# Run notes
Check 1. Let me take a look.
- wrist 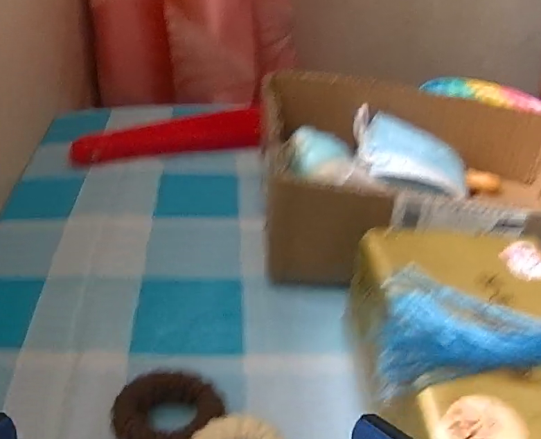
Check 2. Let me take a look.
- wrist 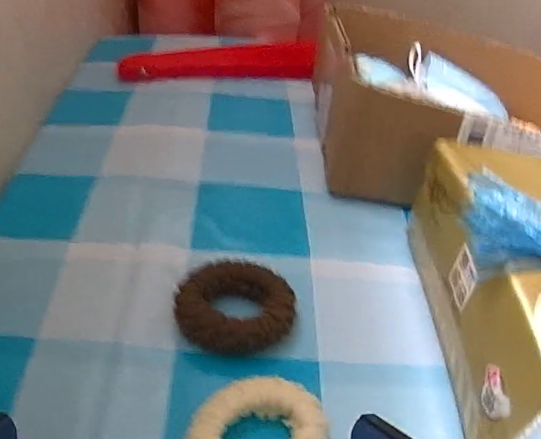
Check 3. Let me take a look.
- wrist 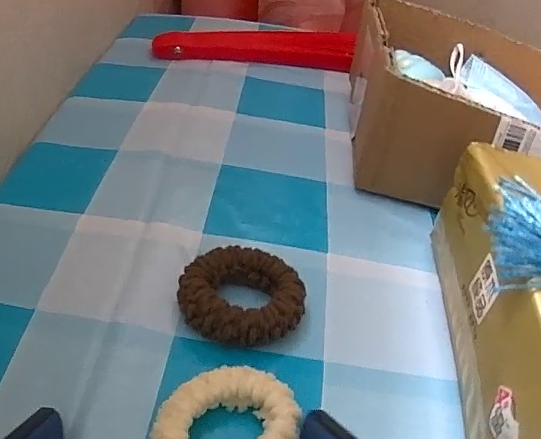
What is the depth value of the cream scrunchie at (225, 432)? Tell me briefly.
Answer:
0.15 m.
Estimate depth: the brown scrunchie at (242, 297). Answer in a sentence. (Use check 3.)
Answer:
The camera is 0.20 m from the brown scrunchie at (242, 297).
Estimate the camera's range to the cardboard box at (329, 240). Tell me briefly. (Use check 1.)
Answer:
Roughly 0.25 m from the viewpoint.
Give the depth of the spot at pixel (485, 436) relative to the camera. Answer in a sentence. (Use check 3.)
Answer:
It's roughly 0.15 m from the lens.
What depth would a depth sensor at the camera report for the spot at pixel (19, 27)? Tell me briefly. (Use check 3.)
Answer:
About 0.23 m.
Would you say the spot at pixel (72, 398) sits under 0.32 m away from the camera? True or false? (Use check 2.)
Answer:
True
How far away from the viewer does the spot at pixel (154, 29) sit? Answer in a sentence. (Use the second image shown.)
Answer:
It's roughly 0.58 m from the lens.
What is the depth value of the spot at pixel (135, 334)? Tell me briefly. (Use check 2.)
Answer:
About 0.19 m.
